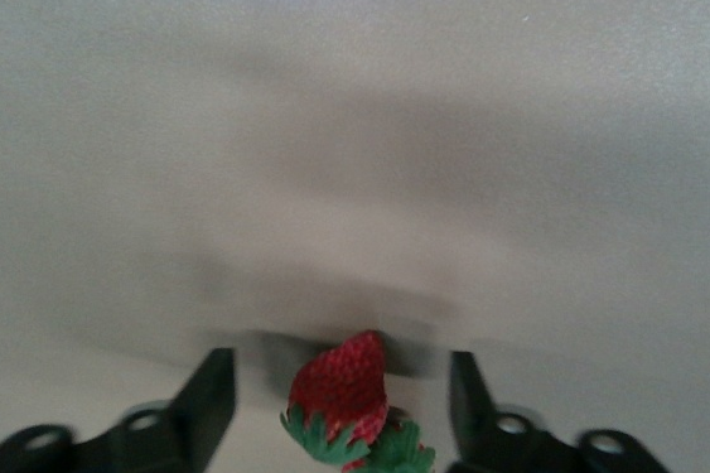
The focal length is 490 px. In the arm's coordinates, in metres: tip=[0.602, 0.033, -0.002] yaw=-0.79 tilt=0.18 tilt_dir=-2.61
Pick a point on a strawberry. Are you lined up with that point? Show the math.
Strawberry: pixel (337, 400)
Spot straight below the gripper: (345, 371)
Error right in the picture: about 0.000 m
Error up in the picture: about 0.004 m
Picture right, in the arm's axes = (cos(yaw), sin(yaw)) = (cos(-0.79), sin(-0.79)) = (0.704, -0.710)
Picture up, in the arm's axes = (-sin(yaw), cos(yaw)) = (0.710, 0.704)
Move = error right * picture right + error up * picture up = 0.000 * (0.704, -0.710) + 0.004 * (0.710, 0.704) = (0.003, 0.003) m
Goal = tip + move = (0.602, 0.033) + (0.003, 0.003) = (0.605, 0.036) m
Distance to move = sqrt(0.003^2 + 0.003^2) = 0.004 m
Lined up (within 0.02 m)? 0.004 < 0.02, so yes
